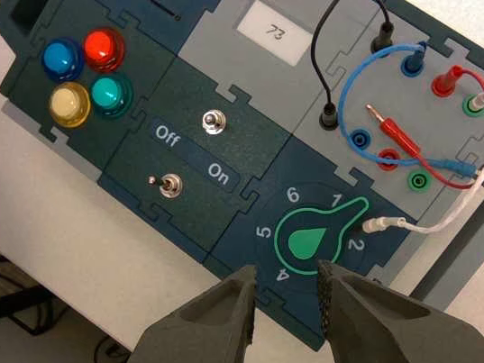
need width of the display
Measure in cm. Return JSON.
=> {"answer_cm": 2.5}
what's the real distance the display near [278, 32] to the green knob near [318, 236]
Measure in cm. Return JSON.
=> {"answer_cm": 14.0}
How much length does the display have? Measure in cm. Return JSON.
=> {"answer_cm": 4.8}
